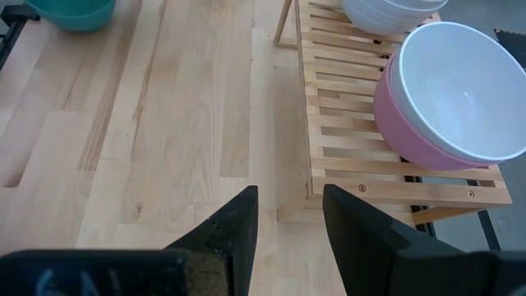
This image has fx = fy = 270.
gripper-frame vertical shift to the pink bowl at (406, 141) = 2.6 cm down
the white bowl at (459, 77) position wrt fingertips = 20.8 cm right, 2.7 cm up and 21.1 cm forward
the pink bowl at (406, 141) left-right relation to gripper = Right
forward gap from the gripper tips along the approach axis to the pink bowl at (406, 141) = 14.7 cm
